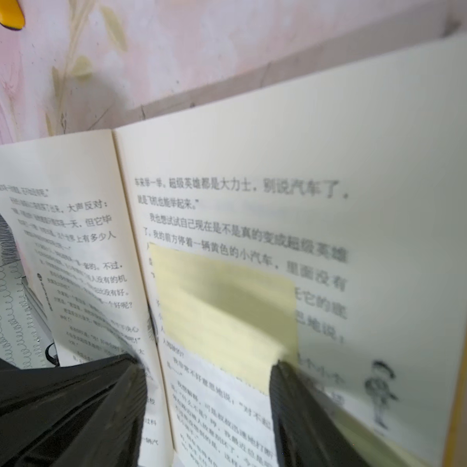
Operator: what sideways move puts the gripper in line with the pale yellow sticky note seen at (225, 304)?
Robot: 0.8cm right.
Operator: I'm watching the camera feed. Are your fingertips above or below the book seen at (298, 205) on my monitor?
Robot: Below.
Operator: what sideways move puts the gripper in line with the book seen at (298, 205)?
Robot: 2.6cm right.
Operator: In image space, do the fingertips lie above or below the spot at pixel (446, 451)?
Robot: Above.
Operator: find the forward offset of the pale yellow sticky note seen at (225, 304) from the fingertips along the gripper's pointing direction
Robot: 2.0cm.
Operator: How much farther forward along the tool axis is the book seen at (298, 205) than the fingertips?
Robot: 0.7cm.
